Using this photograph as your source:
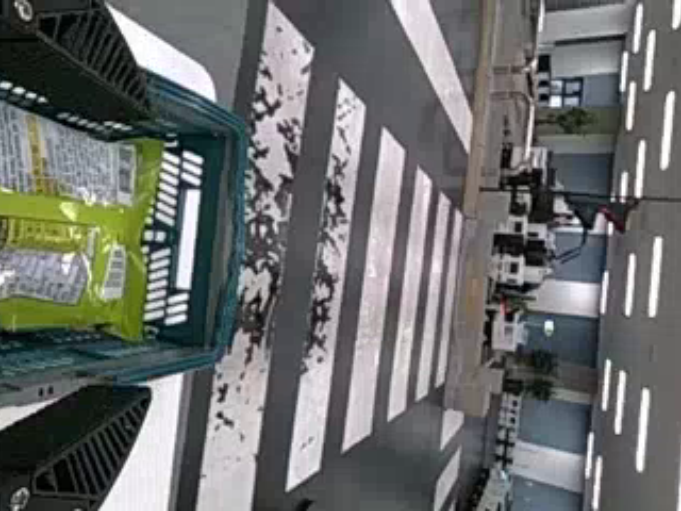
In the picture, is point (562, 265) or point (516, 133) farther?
point (562, 265)

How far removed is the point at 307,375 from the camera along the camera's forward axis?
8.267ft

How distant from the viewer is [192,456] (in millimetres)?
1713

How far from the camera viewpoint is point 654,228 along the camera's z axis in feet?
25.29

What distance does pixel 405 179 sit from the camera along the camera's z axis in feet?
12.40

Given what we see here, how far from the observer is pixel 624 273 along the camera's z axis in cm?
1007.8

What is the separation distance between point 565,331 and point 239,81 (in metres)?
13.64

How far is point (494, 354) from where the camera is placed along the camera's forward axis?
9.18 m

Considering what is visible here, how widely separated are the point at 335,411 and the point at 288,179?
5.099 feet

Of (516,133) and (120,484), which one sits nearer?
(120,484)

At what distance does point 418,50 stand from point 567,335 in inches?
462.85

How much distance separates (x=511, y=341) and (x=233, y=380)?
7679 millimetres

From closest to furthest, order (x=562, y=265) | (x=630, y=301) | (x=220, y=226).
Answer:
(x=220, y=226) < (x=630, y=301) < (x=562, y=265)

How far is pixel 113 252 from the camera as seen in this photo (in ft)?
1.08

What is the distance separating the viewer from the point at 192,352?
14.01 inches

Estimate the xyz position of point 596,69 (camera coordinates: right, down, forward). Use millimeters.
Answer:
(7244, -5280, 13164)

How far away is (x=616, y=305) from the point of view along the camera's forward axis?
10729 mm

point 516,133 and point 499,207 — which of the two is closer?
point 499,207

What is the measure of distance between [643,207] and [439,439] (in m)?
6.11

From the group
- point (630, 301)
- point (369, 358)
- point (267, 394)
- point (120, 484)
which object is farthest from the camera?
point (630, 301)

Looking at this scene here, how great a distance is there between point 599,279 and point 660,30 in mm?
6738

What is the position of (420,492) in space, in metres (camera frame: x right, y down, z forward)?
(0.928, 2.778, 5.410)

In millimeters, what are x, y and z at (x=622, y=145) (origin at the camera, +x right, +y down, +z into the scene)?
(7157, -2793, 11865)
